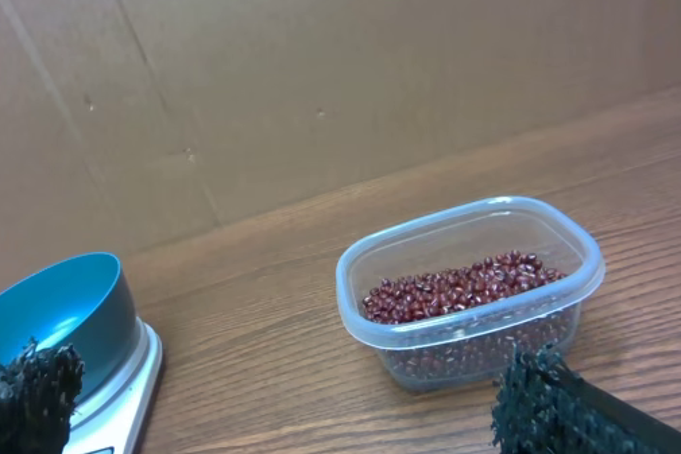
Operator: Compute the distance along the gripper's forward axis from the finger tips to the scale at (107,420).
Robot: 16.7 cm.
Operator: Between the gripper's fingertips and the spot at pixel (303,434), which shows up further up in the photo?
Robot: The gripper's fingertips.
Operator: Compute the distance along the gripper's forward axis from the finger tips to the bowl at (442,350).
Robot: 13.1 cm.
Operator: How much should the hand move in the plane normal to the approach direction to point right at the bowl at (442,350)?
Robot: Right: 8.8 cm; down: 11.2 cm.
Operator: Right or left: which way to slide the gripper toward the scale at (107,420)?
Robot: Left.
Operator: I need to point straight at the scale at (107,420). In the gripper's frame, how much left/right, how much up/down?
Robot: Left: 14.7 cm; down: 21.7 cm.
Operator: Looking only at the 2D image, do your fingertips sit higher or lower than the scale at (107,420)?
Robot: Higher.
